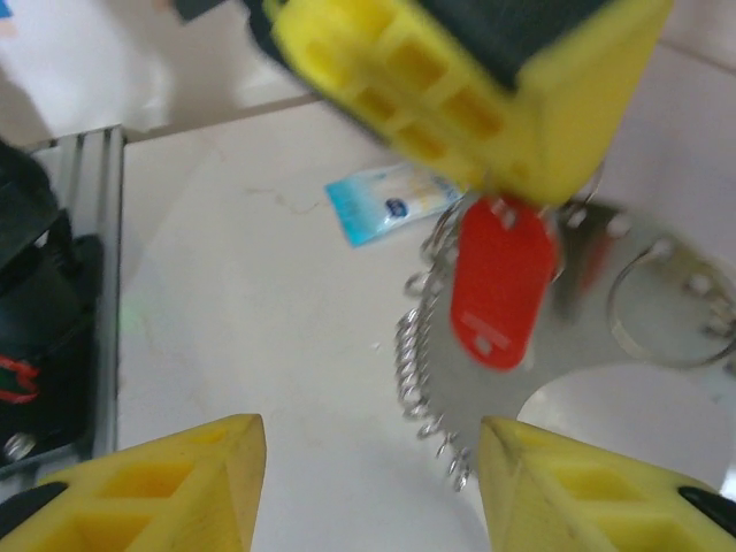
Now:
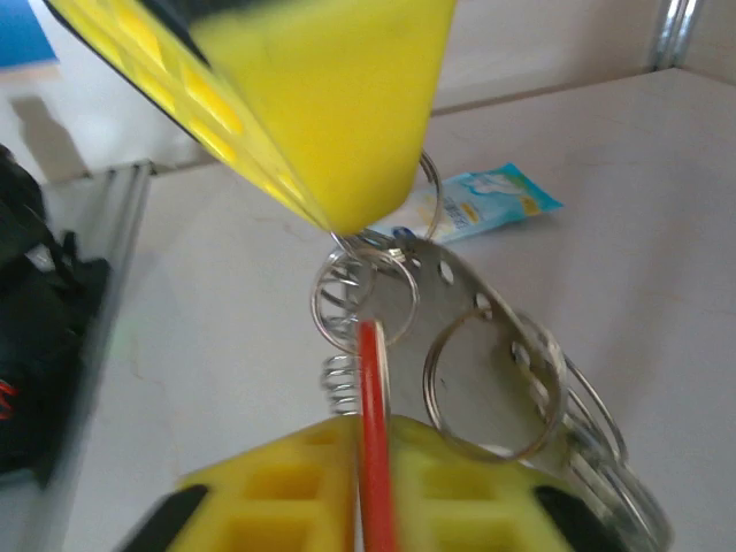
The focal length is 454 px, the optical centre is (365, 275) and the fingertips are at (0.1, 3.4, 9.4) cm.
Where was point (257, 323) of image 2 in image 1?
[265, 297]
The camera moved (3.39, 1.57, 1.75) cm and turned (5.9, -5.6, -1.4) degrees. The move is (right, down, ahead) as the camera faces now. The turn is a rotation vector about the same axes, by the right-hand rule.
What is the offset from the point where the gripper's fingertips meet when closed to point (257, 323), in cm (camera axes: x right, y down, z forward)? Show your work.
In image 1: (265, 297)
Lens distortion: small
With the camera's turn undone = (265, 297) rotated by (-5.9, 5.6, 1.4) degrees = (309, 342)
Disparity in x = 309 - 257 = 52 px
Pixels from centre = 309 - 365 = -56 px
Depth = (focal length · move right - pixels from centre · move ahead) / disparity = (454 · 3.39 - (-56) · 1.75) / 52 = (1539.06 - (-98)) / 52 = 1637.06 / 52 = 31.5 cm
Right of the camera = (x - centre x) · depth / focal length = (257 - 365) · 31.5 / 454 = -7.5 cm
Down from the camera = (y - centre y) · depth / focal length = (323 - 275) · 31.5 / 454 = 3.3 cm
From the fingertips = (right, down, depth) - fingertips = (-7.5, 3.3, 31.5) - (0.1, 3.4, 9.4) = (-7.6, -0.1, 22.1) cm
Would the fingertips close on that exact spot? no
